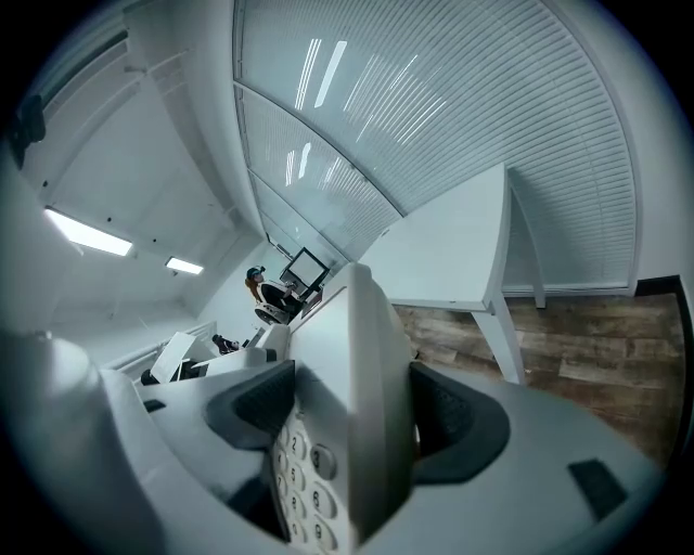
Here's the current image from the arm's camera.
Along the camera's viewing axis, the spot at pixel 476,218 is 336 millimetres out.
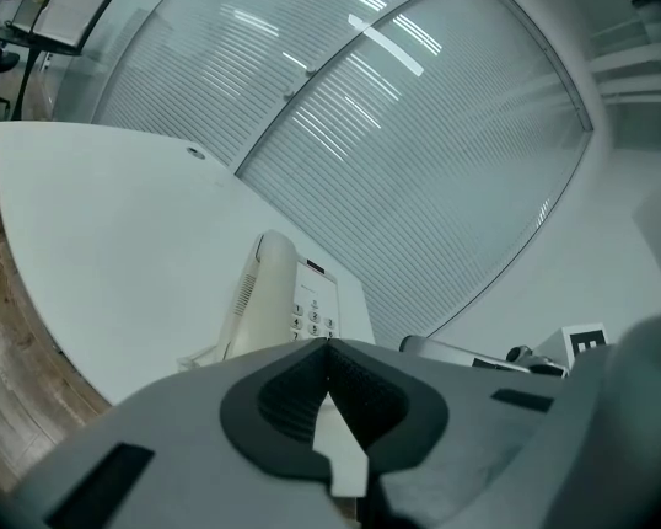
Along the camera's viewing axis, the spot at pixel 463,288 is 713 millimetres out.
